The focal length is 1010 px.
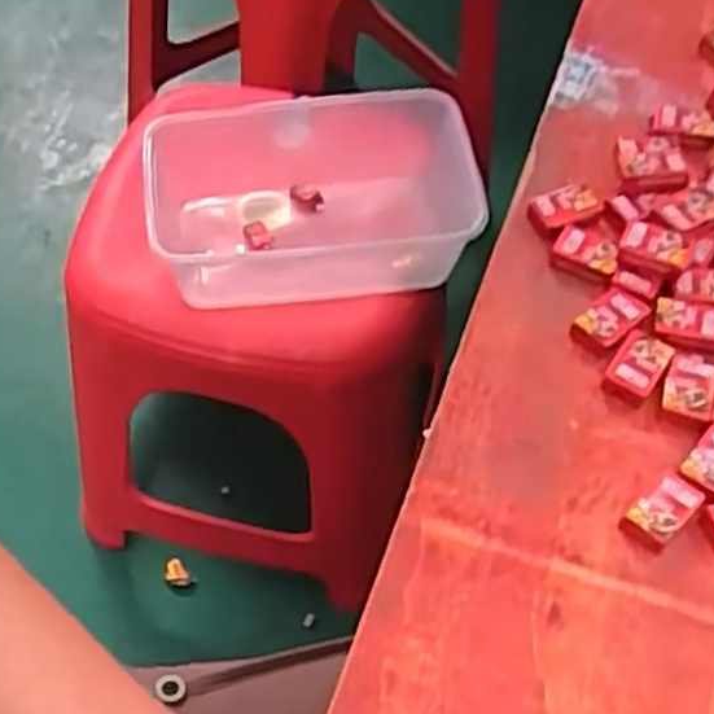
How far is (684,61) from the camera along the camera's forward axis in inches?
18.75

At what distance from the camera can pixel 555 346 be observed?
38.9cm

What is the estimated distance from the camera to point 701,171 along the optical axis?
1.417 feet

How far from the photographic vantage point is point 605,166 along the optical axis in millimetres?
434

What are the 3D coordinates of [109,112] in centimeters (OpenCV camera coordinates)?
(-32.0, -31.2, 132.4)

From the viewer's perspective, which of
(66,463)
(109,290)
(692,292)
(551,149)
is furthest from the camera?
(66,463)

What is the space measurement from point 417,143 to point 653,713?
57.6 centimetres

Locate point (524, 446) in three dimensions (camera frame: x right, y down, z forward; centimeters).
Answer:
(5.9, 3.2, 36.5)

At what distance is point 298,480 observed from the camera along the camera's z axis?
3.361 ft

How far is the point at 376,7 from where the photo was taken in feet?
4.17

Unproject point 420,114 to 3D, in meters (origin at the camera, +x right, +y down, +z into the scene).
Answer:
(0.046, -0.180, 0.803)

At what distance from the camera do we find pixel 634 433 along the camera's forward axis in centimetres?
36.8

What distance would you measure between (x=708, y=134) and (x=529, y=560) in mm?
209

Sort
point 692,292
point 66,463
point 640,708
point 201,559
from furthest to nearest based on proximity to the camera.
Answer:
point 66,463 → point 201,559 → point 692,292 → point 640,708

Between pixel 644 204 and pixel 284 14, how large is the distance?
2.600ft

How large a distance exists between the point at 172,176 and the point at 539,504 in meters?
0.53

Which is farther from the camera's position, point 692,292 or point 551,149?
point 551,149

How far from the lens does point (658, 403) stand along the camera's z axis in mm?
372

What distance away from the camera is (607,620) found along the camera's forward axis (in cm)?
32.8

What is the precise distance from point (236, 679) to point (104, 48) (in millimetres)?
1197

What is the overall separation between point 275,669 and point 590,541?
154 millimetres

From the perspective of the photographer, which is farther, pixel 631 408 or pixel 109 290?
pixel 109 290

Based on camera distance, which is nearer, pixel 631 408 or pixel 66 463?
pixel 631 408
